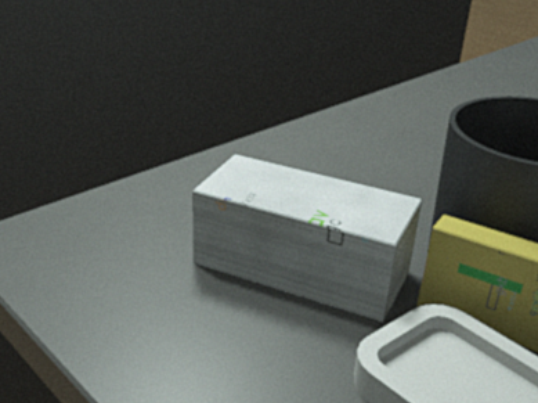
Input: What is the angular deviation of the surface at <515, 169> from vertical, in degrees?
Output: 1 deg.
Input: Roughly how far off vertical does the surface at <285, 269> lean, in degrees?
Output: 0 deg.
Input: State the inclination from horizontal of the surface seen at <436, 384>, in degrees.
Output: 0 deg.
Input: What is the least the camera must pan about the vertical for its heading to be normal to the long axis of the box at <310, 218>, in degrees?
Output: 24 deg.
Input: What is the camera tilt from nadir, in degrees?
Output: 60 deg.
